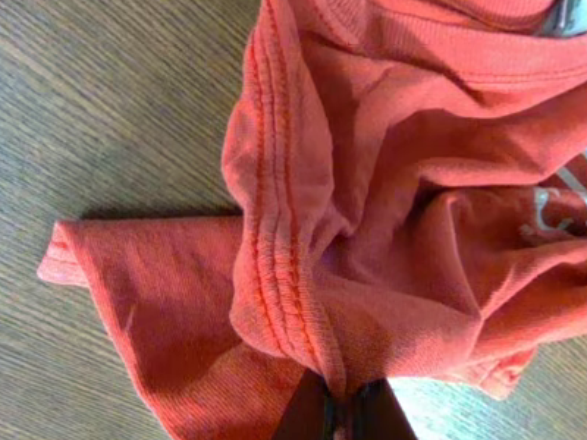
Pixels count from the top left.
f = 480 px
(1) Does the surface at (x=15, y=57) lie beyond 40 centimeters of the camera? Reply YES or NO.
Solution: NO
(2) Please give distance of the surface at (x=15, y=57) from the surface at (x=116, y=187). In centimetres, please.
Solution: 4.6
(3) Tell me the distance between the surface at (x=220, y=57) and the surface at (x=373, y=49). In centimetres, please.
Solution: 4.9
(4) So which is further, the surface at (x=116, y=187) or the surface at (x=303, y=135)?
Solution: surface at (x=116, y=187)
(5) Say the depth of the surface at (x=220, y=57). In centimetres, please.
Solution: 15.4
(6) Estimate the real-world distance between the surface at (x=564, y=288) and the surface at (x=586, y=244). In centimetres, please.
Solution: 1.9
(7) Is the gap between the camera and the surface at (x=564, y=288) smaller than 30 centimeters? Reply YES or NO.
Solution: YES
